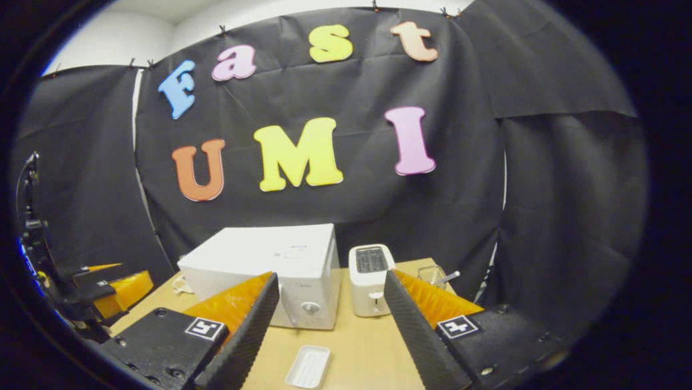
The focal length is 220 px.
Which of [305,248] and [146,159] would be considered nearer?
[305,248]

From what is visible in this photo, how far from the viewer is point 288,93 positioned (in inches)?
31.56

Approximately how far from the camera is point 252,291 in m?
0.109

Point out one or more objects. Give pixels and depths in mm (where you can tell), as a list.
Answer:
- small white ribbed tray (308,367)
- microwave (301,265): 439 mm
- table (361,360)

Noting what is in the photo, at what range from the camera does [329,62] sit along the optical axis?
30.09 inches

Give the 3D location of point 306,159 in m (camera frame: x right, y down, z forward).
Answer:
(-0.164, -0.168, 0.868)

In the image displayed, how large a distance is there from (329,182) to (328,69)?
562mm

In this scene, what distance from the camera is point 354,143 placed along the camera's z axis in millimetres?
844

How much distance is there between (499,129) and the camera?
0.771 m

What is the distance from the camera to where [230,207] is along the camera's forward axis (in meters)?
0.893

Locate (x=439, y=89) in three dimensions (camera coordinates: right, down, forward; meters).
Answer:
(0.418, -0.506, 0.753)

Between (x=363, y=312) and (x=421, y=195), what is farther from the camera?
(x=421, y=195)

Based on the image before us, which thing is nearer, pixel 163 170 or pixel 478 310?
pixel 478 310

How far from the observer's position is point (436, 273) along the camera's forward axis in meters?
0.598

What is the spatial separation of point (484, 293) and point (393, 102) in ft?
4.268

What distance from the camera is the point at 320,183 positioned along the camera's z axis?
881mm

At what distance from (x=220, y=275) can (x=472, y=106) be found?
1163 millimetres

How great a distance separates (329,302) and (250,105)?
913mm
